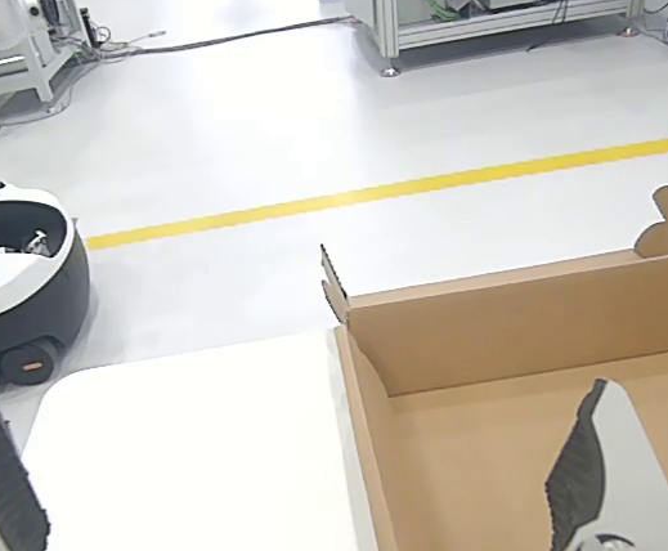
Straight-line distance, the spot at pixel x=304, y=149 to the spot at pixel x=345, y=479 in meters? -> The spot at pixel x=304, y=149 and the spot at pixel x=345, y=479 sit about 2.24 m from each other.
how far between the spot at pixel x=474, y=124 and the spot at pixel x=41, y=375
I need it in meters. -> The straight-line distance between the spot at pixel x=474, y=124 and the spot at pixel x=41, y=375 is 1.84 m.
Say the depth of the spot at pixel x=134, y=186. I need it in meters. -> The distance between the camera and the spot at pixel x=134, y=186 comes out to 2.47 m.
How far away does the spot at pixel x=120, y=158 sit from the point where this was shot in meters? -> Measured from the camera, the spot at pixel x=120, y=158 is 2.71 m away.
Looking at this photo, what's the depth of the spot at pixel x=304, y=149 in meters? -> The camera is separated from the spot at pixel x=304, y=149 by 2.52 m.
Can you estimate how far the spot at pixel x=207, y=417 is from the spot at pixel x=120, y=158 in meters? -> Taking depth into account, the spot at pixel x=120, y=158 and the spot at pixel x=207, y=417 are 2.52 m apart.
